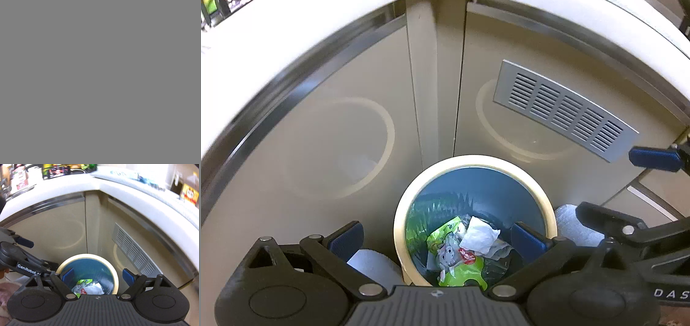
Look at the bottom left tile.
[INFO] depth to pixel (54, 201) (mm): 258
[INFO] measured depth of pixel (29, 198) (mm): 194
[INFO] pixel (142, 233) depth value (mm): 231
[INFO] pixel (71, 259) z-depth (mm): 448
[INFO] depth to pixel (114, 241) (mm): 375
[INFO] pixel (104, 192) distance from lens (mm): 309
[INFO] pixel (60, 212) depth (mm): 301
